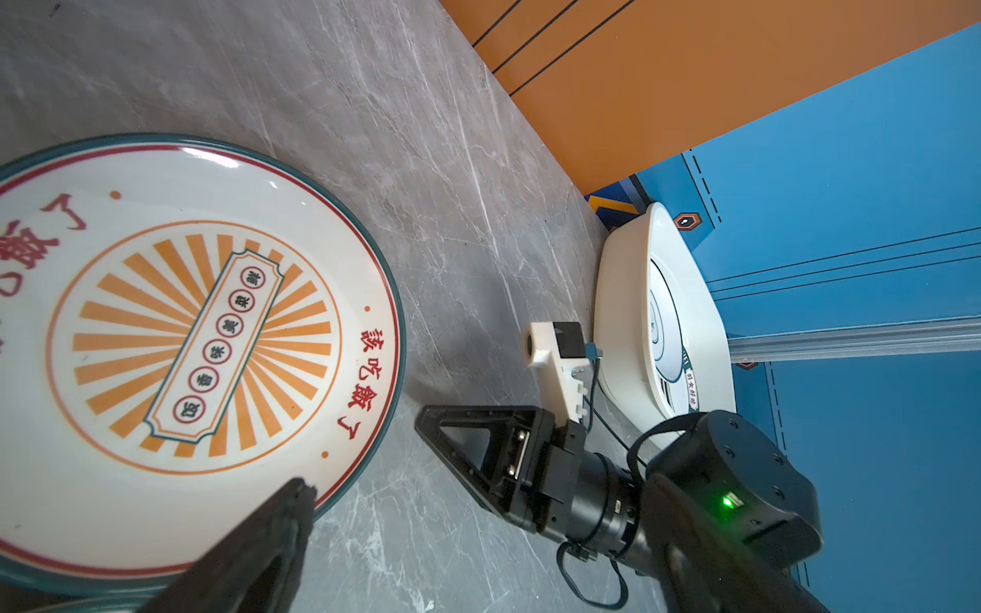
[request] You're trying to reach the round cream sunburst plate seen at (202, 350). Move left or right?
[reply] Left, I think.
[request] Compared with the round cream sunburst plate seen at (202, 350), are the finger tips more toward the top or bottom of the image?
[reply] The finger tips are closer to the bottom edge than the round cream sunburst plate seen at (202, 350).
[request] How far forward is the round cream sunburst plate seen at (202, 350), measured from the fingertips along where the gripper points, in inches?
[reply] 3.7 in from the fingertips.
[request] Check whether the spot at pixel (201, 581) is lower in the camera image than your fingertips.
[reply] Yes.
